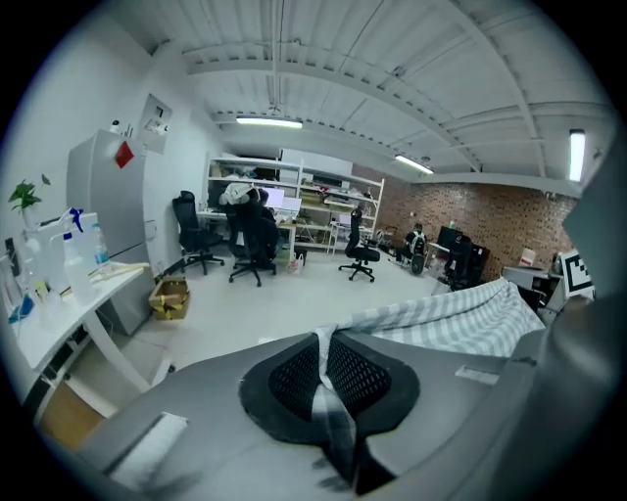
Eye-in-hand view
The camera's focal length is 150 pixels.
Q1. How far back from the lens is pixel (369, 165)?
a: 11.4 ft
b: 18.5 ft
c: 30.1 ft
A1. a

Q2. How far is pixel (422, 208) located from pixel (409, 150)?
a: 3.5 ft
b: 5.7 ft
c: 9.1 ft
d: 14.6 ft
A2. b

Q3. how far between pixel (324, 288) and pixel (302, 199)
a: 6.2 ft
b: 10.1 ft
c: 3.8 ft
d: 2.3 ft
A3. a

